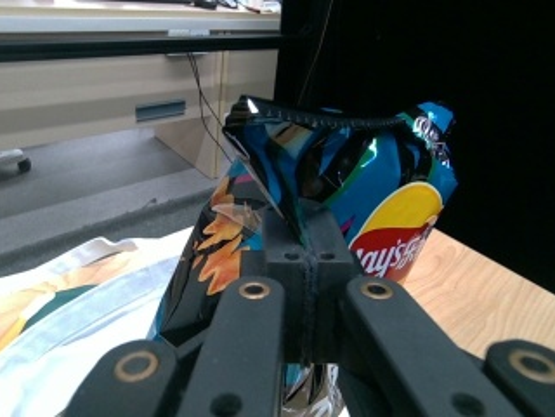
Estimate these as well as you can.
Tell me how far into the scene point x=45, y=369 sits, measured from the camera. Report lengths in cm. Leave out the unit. 26.9
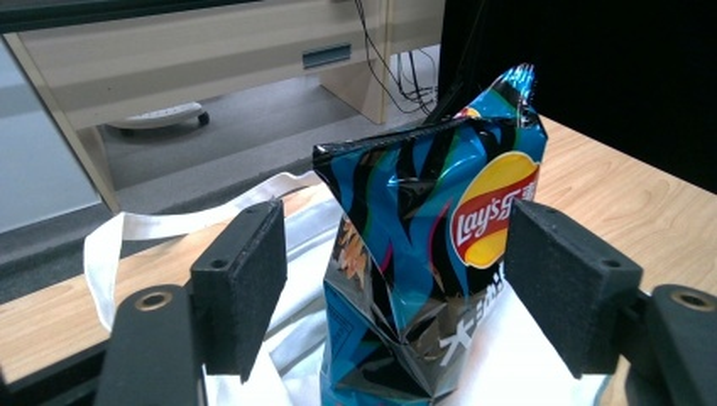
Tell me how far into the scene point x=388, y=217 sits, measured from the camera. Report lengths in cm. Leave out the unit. 12.8
